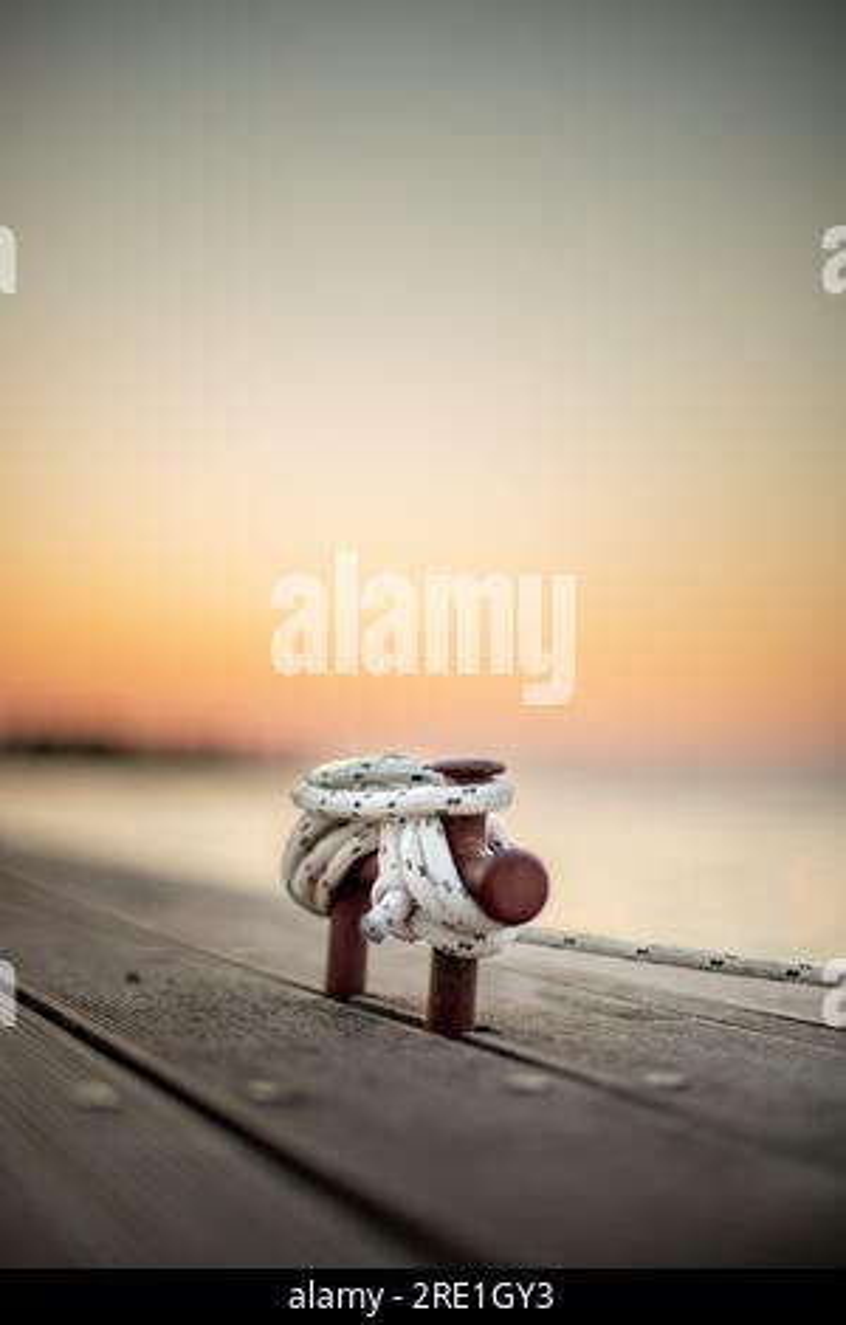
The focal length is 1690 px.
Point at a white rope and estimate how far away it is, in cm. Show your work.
Pixel: (401, 849)
Endpoints: (294, 787), (514, 931)
Apparent span = √((514 − 294)² + (931 − 787)²) = 263 px
Physical span ≈ 14.0 cm
Depth = focal length × physical span / apparent span = 1690 × 14.0 / 263 = 90.0 cm
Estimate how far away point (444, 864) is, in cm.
86.2
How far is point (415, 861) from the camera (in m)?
0.871
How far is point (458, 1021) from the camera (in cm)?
85.4
